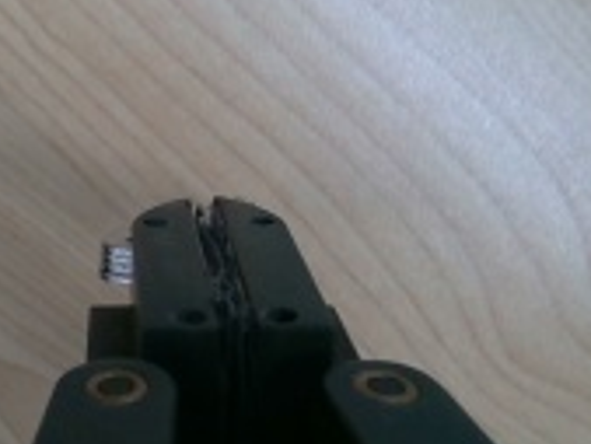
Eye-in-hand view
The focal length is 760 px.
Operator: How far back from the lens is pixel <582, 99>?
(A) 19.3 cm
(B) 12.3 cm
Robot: A
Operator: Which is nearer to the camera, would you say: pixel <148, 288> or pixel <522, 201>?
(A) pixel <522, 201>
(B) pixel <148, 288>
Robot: B
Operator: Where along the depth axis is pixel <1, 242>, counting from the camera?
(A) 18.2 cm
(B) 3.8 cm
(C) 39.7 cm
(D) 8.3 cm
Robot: A
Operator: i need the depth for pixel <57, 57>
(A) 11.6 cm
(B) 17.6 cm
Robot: B
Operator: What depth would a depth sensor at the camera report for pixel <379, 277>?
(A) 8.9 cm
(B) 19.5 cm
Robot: B
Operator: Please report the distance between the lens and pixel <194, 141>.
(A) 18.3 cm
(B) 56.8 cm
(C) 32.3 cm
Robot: A
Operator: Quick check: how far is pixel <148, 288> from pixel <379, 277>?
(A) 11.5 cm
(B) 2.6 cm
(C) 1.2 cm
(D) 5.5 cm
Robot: A
